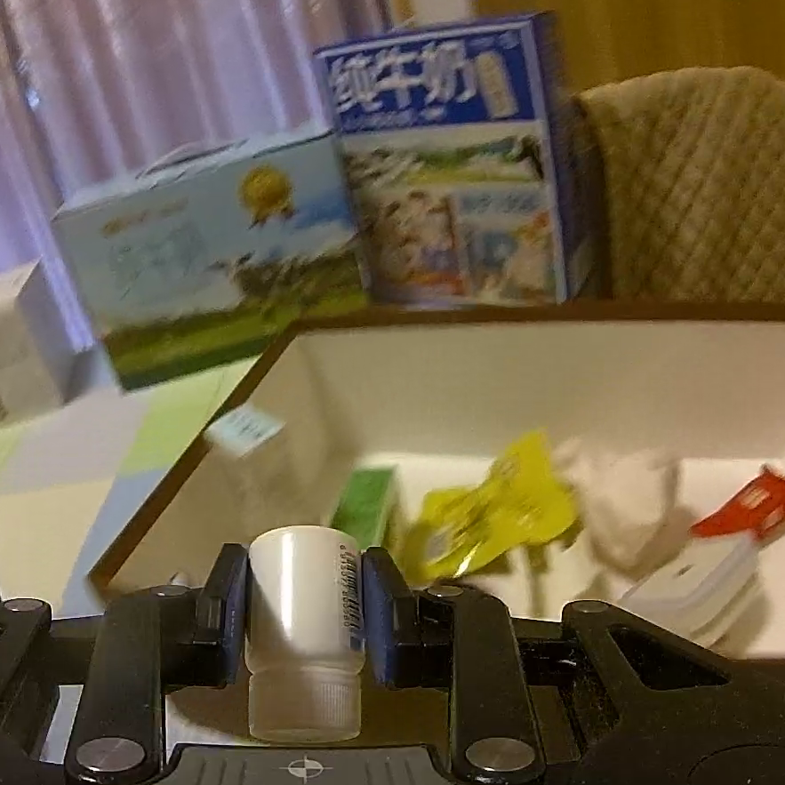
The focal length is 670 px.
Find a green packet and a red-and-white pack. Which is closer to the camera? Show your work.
Green packet: at (364, 500), depth ≈ 37.4 cm
Red-and-white pack: at (751, 505), depth ≈ 31.9 cm
Depths: 31.9 < 37.4
Closer: red-and-white pack
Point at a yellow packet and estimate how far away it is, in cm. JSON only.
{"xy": [502, 500], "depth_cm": 37.4}
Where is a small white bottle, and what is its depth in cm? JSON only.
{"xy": [302, 625], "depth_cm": 12.4}
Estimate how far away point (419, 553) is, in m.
0.399
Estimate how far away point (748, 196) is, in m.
0.620
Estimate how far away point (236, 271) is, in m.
0.634
